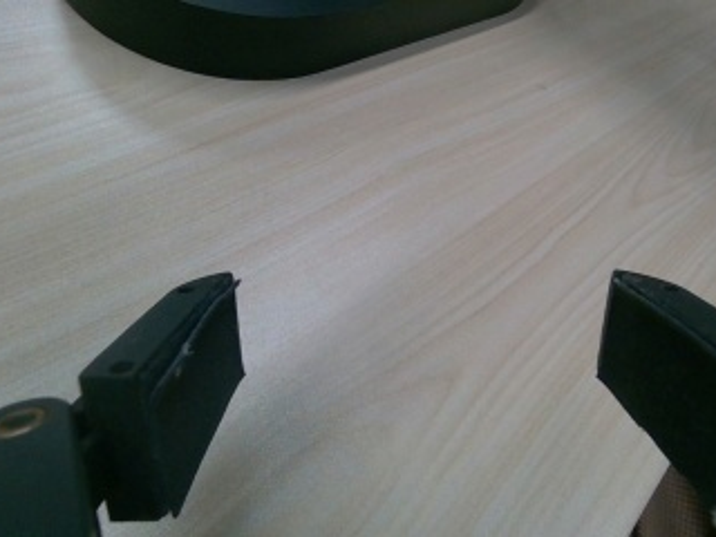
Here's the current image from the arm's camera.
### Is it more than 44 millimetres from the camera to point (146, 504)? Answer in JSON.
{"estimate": true}

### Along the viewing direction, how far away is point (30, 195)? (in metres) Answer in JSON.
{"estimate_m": 0.155}

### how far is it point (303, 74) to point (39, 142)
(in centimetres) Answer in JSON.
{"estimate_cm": 10.6}

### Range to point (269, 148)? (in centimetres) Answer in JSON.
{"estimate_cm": 19.0}

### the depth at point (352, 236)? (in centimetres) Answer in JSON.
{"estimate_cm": 17.8}

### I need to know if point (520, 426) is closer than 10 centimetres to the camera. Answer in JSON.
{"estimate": false}

